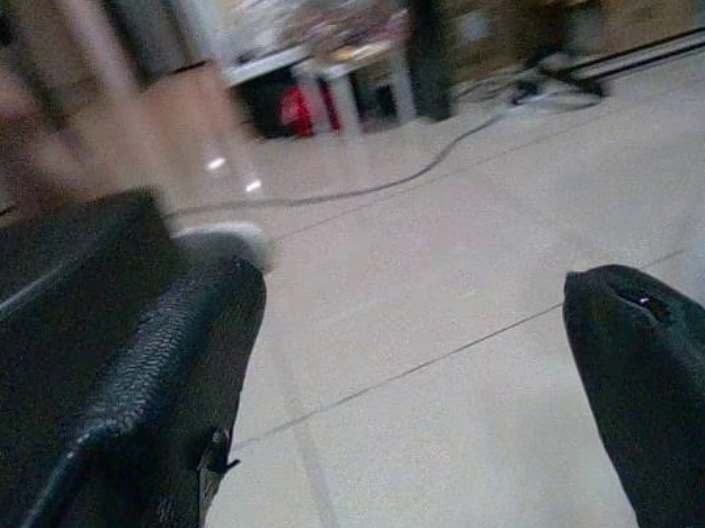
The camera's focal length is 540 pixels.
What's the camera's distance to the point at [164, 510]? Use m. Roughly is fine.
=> The point at [164, 510] sits about 0.06 m away.
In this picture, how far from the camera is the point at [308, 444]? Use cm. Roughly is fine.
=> About 75 cm.
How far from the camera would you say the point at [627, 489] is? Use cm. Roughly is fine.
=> 8 cm.
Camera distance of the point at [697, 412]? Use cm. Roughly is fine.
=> Depth: 7 cm.
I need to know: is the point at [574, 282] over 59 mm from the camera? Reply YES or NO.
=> YES.
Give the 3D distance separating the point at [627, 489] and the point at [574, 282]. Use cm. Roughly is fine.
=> Best guess: 3 cm.
